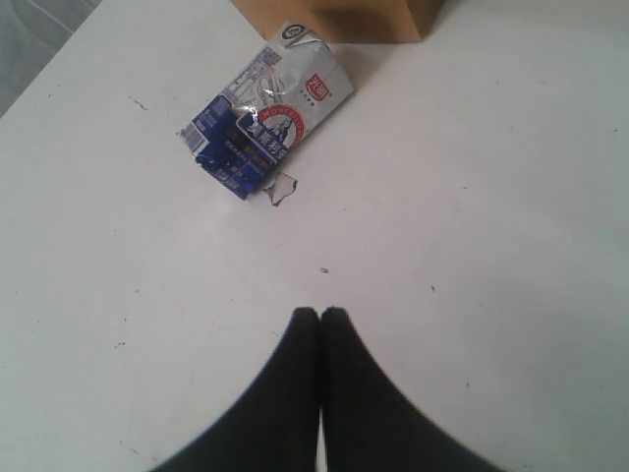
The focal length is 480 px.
In this image, the depth of the point at (x=593, y=222) is roughly 0.201 meters.
Measured from the camera, the closer of the small clip-like scrap @ (x=282, y=190) and the point at (x=601, y=275) is the point at (x=601, y=275).
Judging by eye, the carton @ (x=265, y=123) is 0.282 meters from the camera.
Of the point at (x=413, y=49) and the point at (x=505, y=407), the camera is farther from the point at (x=413, y=49).
